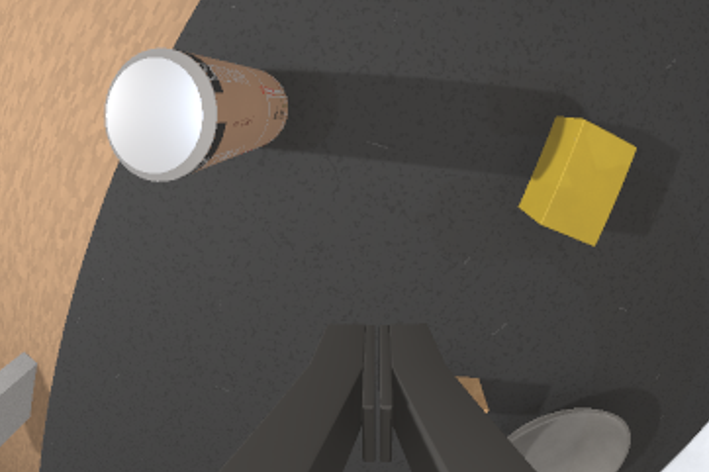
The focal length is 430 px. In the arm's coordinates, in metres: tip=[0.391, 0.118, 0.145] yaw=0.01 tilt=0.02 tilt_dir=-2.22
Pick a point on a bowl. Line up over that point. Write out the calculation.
Bowl: at (574, 449)
Where the gripper would land: (380, 194)
Gap right in the picture ~ 0.191 m
Gap up in the picture ~ -0.257 m
Picture right, in the arm's axes = (cos(yaw), sin(yaw)) = (cos(0.01), sin(0.01)) = (1.000, 0.010)
Picture up, in the arm's axes = (-sin(yaw), cos(yaw)) = (-0.010, 1.000)
Move = gap right * picture right + gap up * picture up = 0.191 * (1.000, 0.010) + (-0.257) * (-0.010, 1.000) = (0.194, -0.255) m
Goal = tip + move = (0.391, 0.118) + (0.194, -0.255) = (0.585, -0.137) m
Distance to move = sqrt(0.194**2 + (-0.255)**2) = 0.320 m
Lined up to begin with (within 0.02 m)? 0.320 >= 0.02, so no
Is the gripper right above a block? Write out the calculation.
Block: at (576, 179)
Where the gripper would land: (380, 194)
Gap right in the picture ~ 0.119 m
Gap up in the picture ~ 0.019 m
Picture right, in the arm's axes = (cos(yaw), sin(yaw)) = (cos(0.01), sin(0.01)) = (1.000, 0.010)
Picture up, in the arm's axes = (-sin(yaw), cos(yaw)) = (-0.010, 1.000)
Move = gap right * picture right + gap up * picture up = 0.119 * (1.000, 0.010) + 0.019 * (-0.010, 1.000) = (0.119, 0.020) m
Goal = tip + move = (0.391, 0.118) + (0.119, 0.020) = (0.510, 0.138) m
Distance to move = sqrt(0.119**2 + 0.020**2) = 0.121 m
Lined up (within 0.02 m)? 0.121 >= 0.02, so no
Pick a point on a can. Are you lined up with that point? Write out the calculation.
Can: at (189, 112)
Where the gripper would land: (380, 194)
Gap right in the picture ~ -0.070 m
Gap up in the picture ~ 0.061 m
Picture right, in the arm's axes = (cos(yaw), sin(yaw)) = (cos(0.01), sin(0.01)) = (1.000, 0.010)
Picture up, in the arm's axes = (-sin(yaw), cos(yaw)) = (-0.010, 1.000)
Move = gap right * picture right + gap up * picture up = -0.070 * (1.000, 0.010) + 0.061 * (-0.010, 1.000) = (-0.071, 0.060) m
Goal = tip + move = (0.391, 0.118) + (-0.071, 0.060) = (0.320, 0.178) m
Distance to move = sqrt((-0.071)**2 + 0.060**2) = 0.093 m
Lined up (within 0.02 m)? 0.093 >= 0.02, so no
